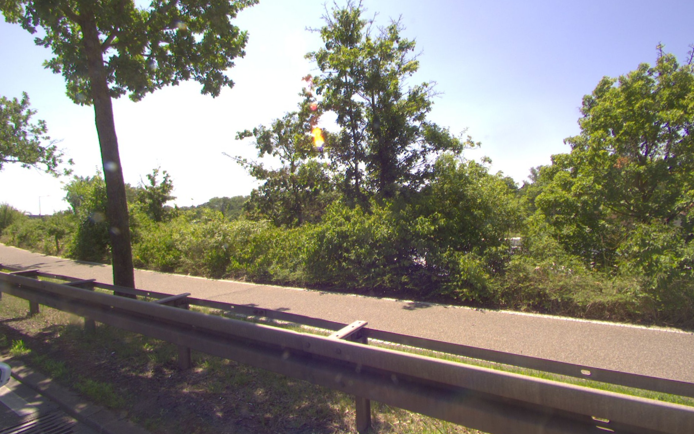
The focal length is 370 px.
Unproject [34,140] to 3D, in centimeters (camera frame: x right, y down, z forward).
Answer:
(-1140, -269, 1345)

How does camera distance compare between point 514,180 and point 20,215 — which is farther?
point 20,215

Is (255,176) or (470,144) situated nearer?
(470,144)

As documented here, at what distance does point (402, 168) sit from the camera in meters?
8.22

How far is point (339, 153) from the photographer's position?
9707mm

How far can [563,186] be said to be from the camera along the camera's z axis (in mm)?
7496

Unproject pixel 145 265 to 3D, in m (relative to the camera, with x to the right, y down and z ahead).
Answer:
(-5.97, 1.39, 10.95)

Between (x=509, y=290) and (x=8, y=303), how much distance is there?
27.6ft

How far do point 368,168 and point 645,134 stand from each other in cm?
616

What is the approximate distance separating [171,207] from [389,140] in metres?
16.4

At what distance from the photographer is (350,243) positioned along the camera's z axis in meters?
7.03

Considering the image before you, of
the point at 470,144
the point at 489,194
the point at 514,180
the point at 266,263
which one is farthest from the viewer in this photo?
the point at 470,144

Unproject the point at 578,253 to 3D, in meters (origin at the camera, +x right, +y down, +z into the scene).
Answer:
(4.14, 0.62, 6.73)

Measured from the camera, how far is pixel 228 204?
9.91 metres

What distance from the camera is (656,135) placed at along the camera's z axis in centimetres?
690

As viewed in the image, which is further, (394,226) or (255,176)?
(255,176)

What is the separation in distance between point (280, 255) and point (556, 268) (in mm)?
5383

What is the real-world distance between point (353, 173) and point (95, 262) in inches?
363

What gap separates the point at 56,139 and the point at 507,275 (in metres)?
15.2

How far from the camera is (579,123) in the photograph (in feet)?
29.2

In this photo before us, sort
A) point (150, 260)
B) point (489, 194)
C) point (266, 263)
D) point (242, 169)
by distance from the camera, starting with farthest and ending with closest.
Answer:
point (242, 169), point (150, 260), point (266, 263), point (489, 194)

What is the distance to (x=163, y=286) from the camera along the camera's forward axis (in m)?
7.93

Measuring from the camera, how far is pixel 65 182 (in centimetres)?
1717
